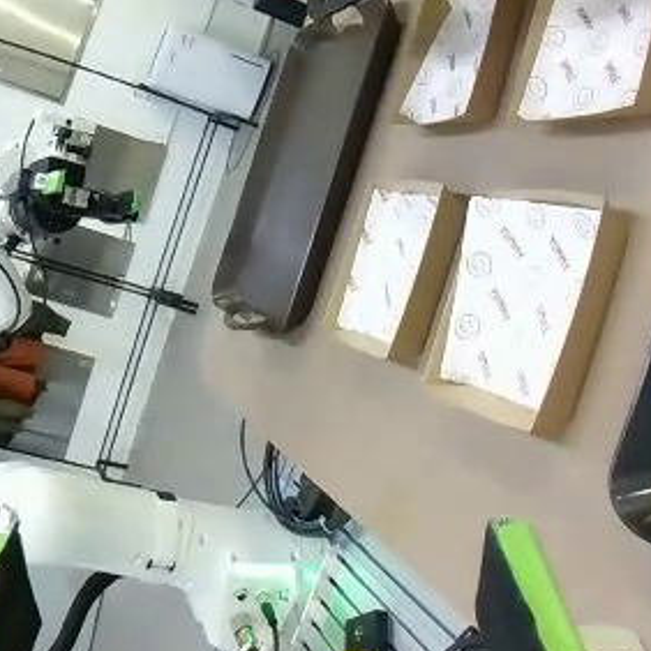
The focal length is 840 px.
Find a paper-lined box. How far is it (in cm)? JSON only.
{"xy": [405, 241], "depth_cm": 68.6}
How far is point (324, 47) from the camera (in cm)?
103.5
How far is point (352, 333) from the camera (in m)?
0.730
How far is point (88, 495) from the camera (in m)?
0.935
